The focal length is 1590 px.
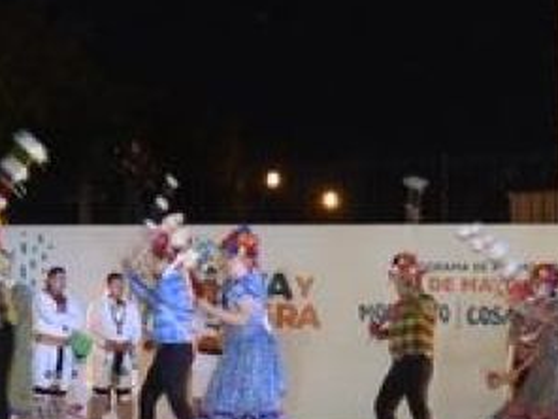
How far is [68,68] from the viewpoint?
34.1m

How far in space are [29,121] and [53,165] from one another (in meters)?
1.76

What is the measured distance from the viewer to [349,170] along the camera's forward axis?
65.2 feet

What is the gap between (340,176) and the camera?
2008 centimetres

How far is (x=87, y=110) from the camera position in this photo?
1347 inches

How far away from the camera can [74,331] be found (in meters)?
16.9

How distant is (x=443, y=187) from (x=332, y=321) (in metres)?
2.16

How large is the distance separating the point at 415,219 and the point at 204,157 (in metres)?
27.6

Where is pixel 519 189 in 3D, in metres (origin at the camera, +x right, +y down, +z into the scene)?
(3.13, -0.27, 21.19)

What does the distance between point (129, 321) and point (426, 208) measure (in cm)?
435

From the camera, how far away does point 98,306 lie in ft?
58.0

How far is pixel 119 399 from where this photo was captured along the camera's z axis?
17.6m

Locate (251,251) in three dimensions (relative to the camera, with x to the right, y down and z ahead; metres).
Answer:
(-0.21, 0.32, 12.26)

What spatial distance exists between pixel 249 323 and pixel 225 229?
6.25m

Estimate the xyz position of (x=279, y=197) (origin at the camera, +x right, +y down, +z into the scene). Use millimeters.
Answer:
(6, -156, 19975)

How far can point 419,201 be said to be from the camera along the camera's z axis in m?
19.2

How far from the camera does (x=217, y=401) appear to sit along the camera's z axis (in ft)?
40.1

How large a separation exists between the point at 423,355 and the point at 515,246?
3.47m
